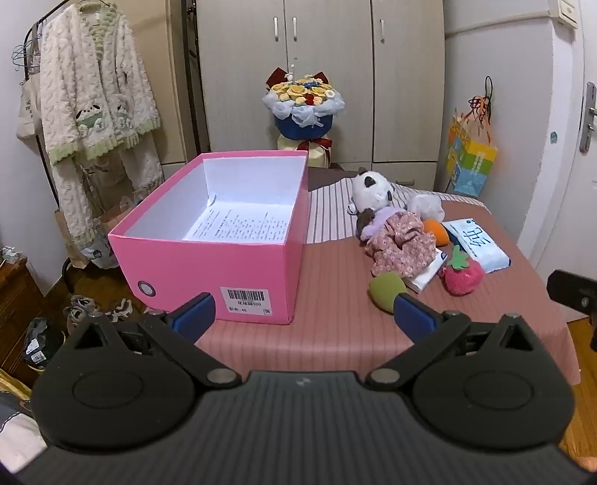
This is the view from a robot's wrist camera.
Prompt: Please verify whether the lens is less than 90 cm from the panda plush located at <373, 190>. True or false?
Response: true

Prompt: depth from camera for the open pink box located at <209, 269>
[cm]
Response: 25.6

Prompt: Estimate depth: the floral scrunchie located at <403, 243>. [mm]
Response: 349

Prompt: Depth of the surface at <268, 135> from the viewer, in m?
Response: 1.116

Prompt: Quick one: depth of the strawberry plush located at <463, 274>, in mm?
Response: 307

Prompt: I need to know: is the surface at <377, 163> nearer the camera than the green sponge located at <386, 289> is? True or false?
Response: false

